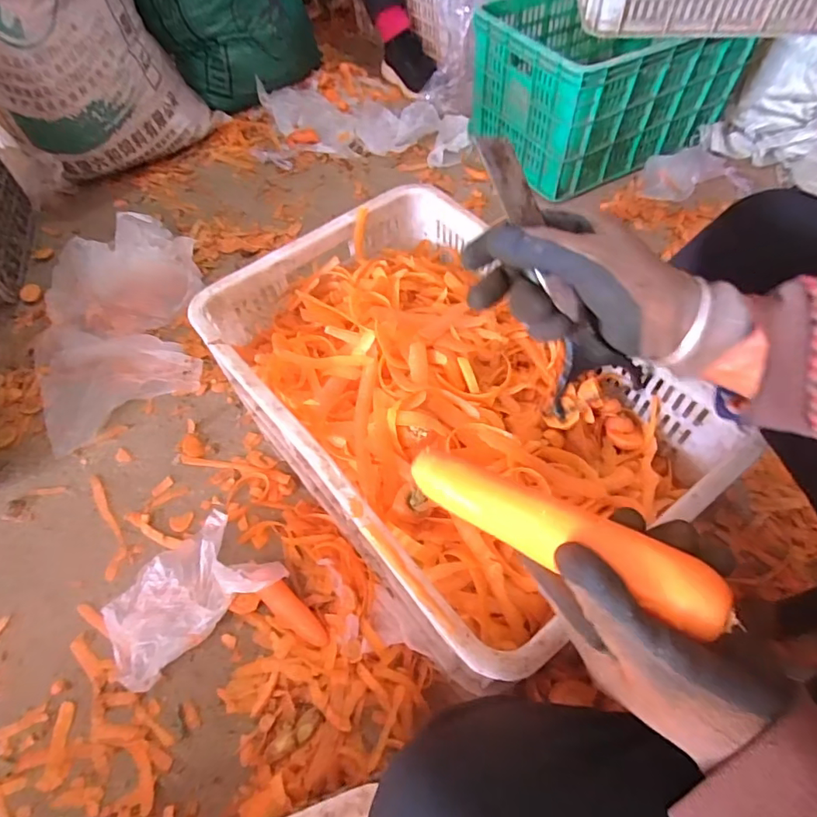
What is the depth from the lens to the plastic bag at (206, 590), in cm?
65.8
